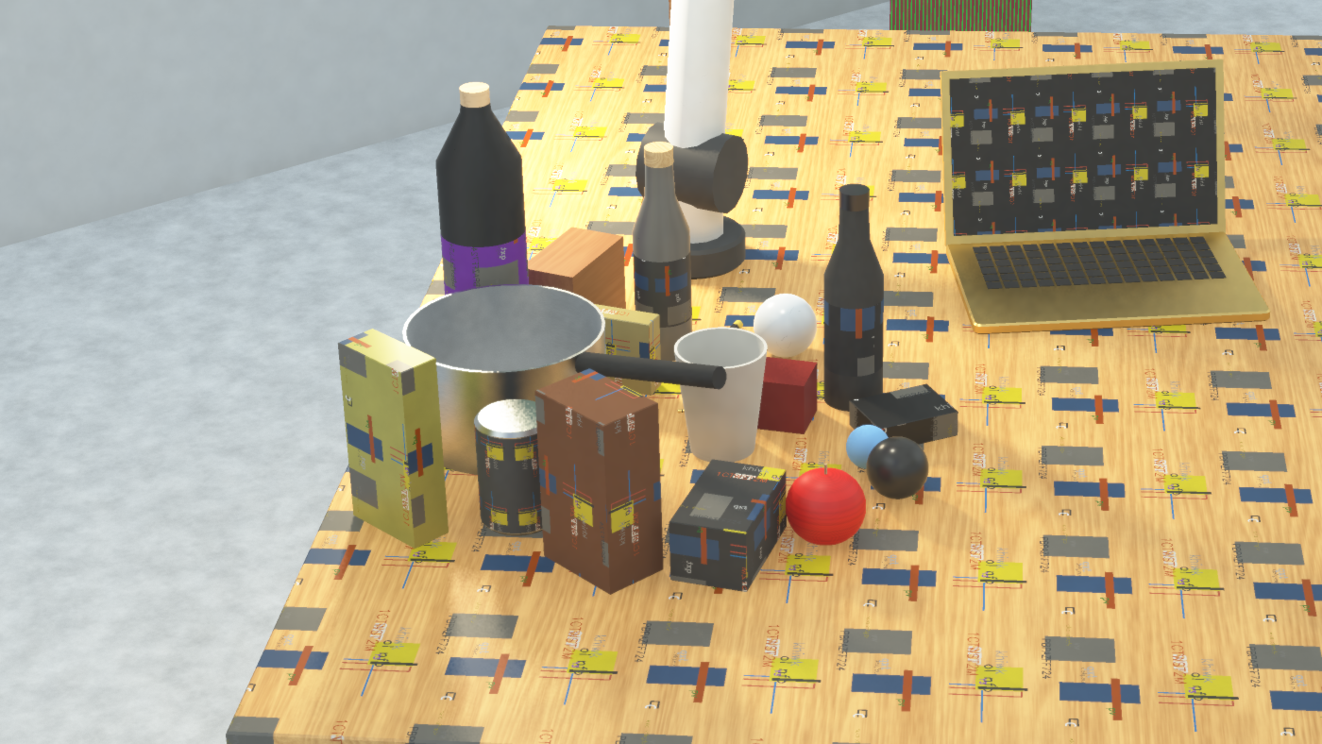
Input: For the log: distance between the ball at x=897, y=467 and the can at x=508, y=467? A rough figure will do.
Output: Approx. 0.4 m.
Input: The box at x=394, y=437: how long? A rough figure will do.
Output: Approx. 0.2 m.
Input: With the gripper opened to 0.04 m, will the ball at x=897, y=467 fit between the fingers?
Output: No.
